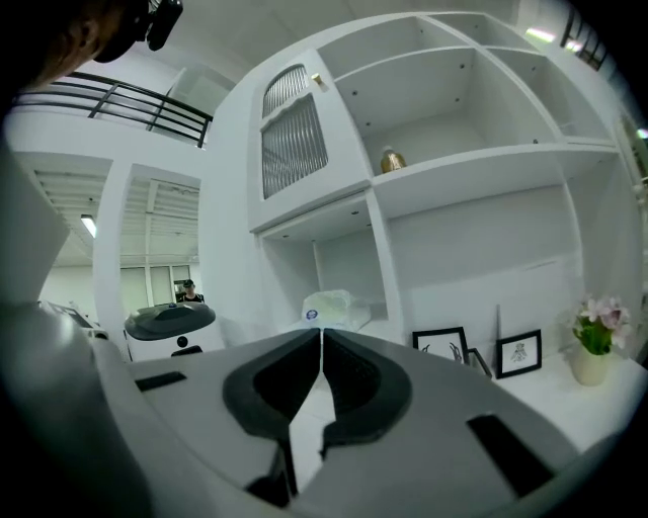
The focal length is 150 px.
Point x=214, y=349 or point x=444, y=308, farther from camera?
1) point x=214, y=349 2) point x=444, y=308
=> 1) point x=214, y=349
Tell me how far it is between point x=249, y=145 and point x=214, y=349.
1) 287.2 centimeters 2) 163.1 centimeters 3) 52.6 centimeters 4) 92.7 centimeters
=> 4) 92.7 centimeters
please estimate depth for point x=395, y=147
1) 65.0 centimeters 2) 39.8 centimeters
=> 2) 39.8 centimeters
If I'm looking through this camera, how far away is point x=410, y=295?
1) 59.7 centimeters 2) 40.8 centimeters
=> 2) 40.8 centimeters
need distance point x=410, y=295 to point x=452, y=175
1) 67.7 centimeters 2) 33.1 centimeters
=> 2) 33.1 centimeters
What distance separates point x=452, y=175 from the camera?
1) 5.7 centimeters 2) 3.1 centimeters 3) 19.6 centimeters 4) 10.6 centimeters
=> 3) 19.6 centimeters
Where along the depth axis is point x=376, y=119, counting from the camera?
1) 20.4 centimeters 2) 36.9 centimeters
=> 2) 36.9 centimeters
Depth to point x=249, y=145, please.
1) 9.8 centimeters 2) 37.2 centimeters 3) 19.1 centimeters
=> 2) 37.2 centimeters
